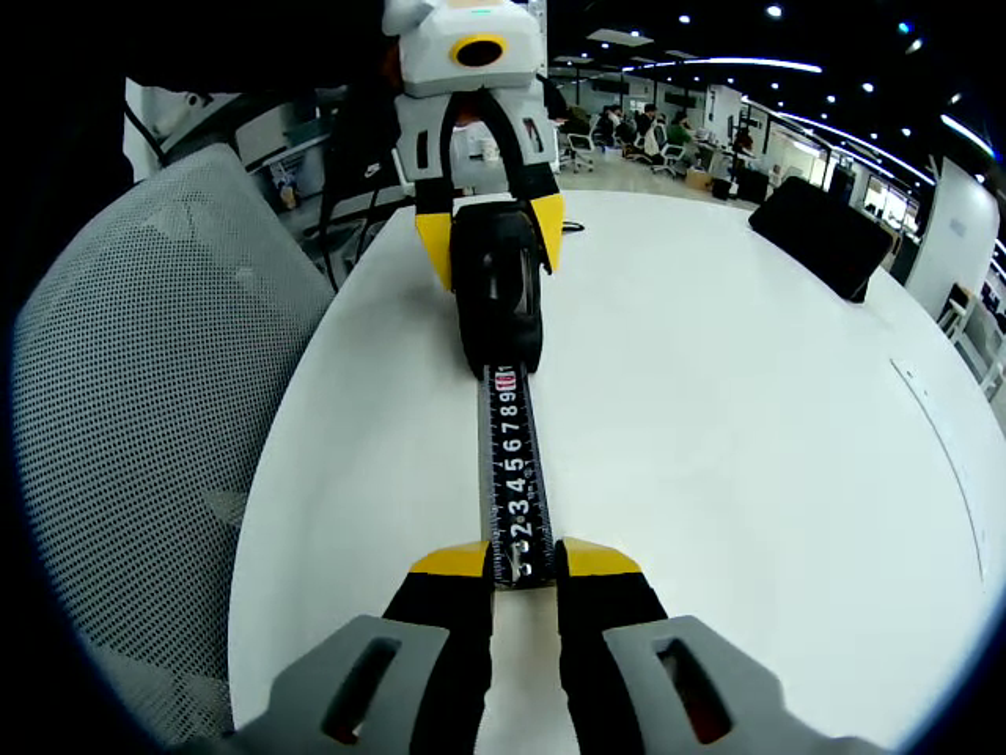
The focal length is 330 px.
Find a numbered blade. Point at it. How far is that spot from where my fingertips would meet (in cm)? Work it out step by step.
Where the fingertips would meet: at (524, 539), depth ~ 12.5 cm
Numbered blade: at (519, 507), depth ~ 12.6 cm
Forward = object depth - fingertip depth = 12.6 - 12.5 = 0.1 cm
Right of the fingertips ~ -0.2 cm
Down from the fingertips ~ -1.4 cm
Straight-line distance = sqrt(forward**2 + right**2 + down**2) = sqrt(0.1**2 + (-0.2)**2 + (-1.4)**2) = 1.4 cm
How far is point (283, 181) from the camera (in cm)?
85.7
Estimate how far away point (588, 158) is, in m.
3.464
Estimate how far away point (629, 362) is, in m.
0.196
